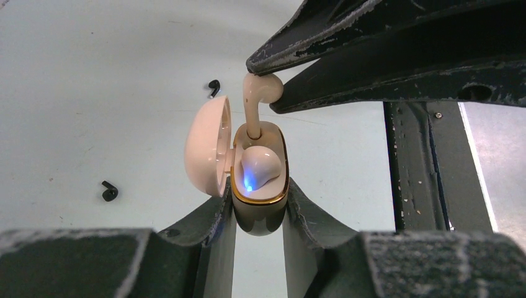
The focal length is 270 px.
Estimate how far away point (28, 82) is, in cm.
41.7
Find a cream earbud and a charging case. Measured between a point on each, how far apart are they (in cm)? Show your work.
Cream earbud: at (260, 159), depth ≈ 9.9 cm
Charging case: at (213, 159), depth ≈ 8.9 cm
Difference in the image plane ≈ 1.5 cm
Depth difference = 9.9 - 8.9 = 1.0 cm
Total distance = √(difference in the image plane² + depth difference²) = √(1.5² + 1.0²) = 1.8 cm
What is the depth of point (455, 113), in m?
0.436
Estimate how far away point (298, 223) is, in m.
0.086
